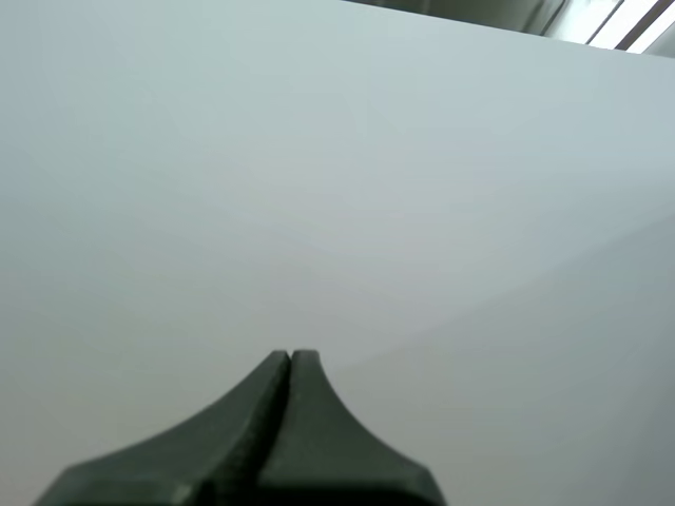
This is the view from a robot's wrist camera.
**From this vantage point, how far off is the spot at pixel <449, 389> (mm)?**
approx. 472 millimetres

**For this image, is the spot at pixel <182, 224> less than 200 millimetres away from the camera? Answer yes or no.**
no

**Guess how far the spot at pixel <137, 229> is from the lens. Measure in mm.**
approx. 525 millimetres

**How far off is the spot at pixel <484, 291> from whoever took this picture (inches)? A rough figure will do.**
approx. 19 inches

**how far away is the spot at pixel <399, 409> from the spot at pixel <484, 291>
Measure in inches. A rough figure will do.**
approx. 7 inches

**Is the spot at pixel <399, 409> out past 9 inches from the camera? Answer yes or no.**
yes

